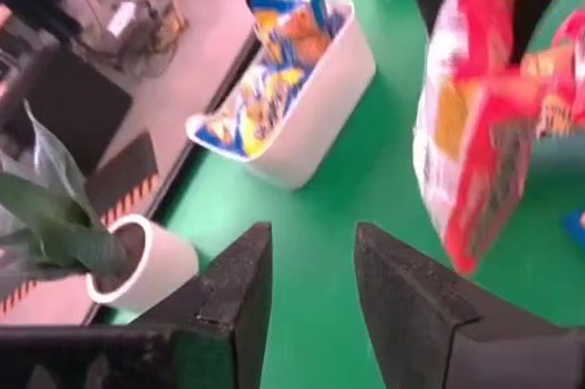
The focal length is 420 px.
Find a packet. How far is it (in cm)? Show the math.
Location: (480, 102)
Edges: (424, 90), (538, 109)
Apparent size = √((538 - 424)² + (109 - 90)²) = 116 px
True size ≈ 4.2 cm
Depth = focal length × true size / apparent size = 420 × 4.2 / 116 = 15.2 cm
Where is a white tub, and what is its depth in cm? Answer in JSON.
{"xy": [304, 135], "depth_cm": 41.2}
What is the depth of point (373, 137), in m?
0.426
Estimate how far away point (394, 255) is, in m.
0.083
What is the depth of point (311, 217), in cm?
42.0
